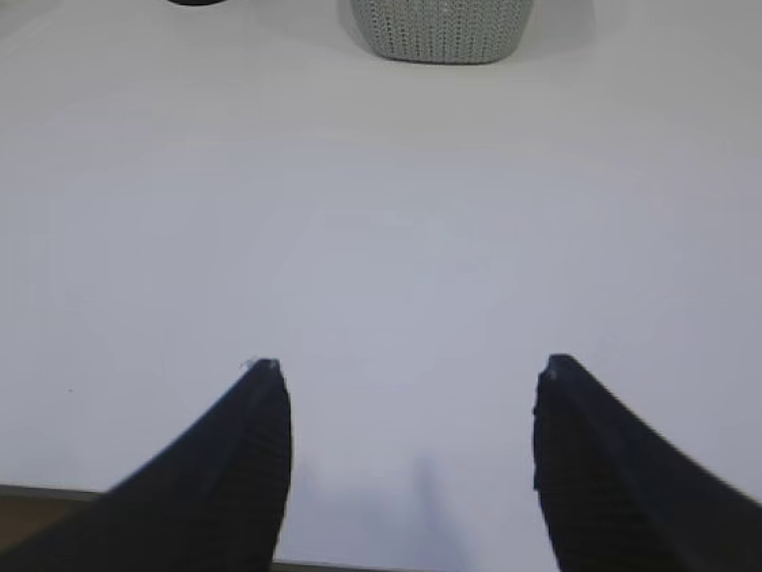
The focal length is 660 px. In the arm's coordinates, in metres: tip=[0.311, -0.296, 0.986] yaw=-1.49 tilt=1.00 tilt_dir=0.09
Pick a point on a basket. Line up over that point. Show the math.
Basket: at (443, 11)
Spot straight below the gripper: (408, 551)
Gap right in the image ≈ 0.030 m
Gap up in the image ≈ 0.347 m
Image right, in the arm's axes = (cos(yaw), sin(yaw)) = (cos(-1.49), sin(-1.49)) = (0.081, -0.997)
Image up, in the arm's axes = (-sin(yaw), cos(yaw)) = (0.997, 0.081)
Move = gap right × image right + gap up × image up = 0.030 × (0.081, -0.997) + 0.347 × (0.997, 0.081) = (0.348, -0.002) m
Goal = tip + move = (0.311, -0.296) + (0.348, -0.002) = (0.659, -0.298) m
Distance to move = √(0.348² + (-0.002)²) = 0.348 m
Lined up before moving (within 0.02 m)? 0.348 ≥ 0.02, so no
